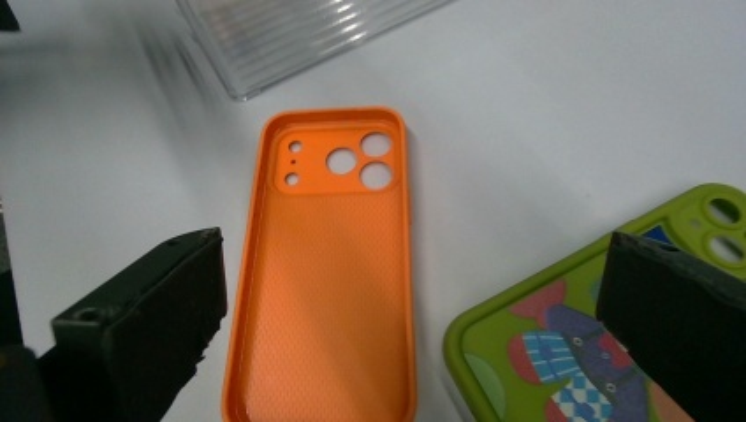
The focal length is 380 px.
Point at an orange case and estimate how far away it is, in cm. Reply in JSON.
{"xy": [322, 352], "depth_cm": 16.2}
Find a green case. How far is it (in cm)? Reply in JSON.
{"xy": [532, 368], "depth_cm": 14.3}
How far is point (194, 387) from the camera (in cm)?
16.2
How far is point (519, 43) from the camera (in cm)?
23.3
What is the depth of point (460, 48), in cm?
23.5
